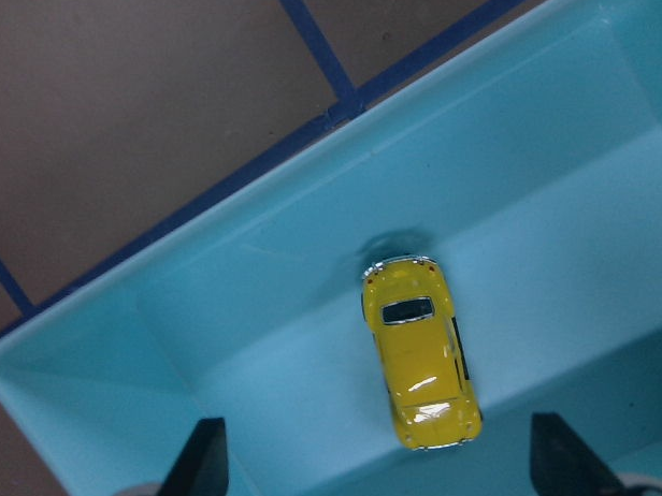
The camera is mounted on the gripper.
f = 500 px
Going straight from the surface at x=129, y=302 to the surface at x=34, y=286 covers 7.0 cm.
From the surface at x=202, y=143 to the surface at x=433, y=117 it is 12.7 cm.
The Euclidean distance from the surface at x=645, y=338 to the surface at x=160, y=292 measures 27.2 cm.
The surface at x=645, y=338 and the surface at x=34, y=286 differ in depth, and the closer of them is the surface at x=645, y=338.
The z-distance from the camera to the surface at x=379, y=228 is 27.2 cm.
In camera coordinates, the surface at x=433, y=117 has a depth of 25.6 cm.
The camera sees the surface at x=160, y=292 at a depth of 29.7 cm.
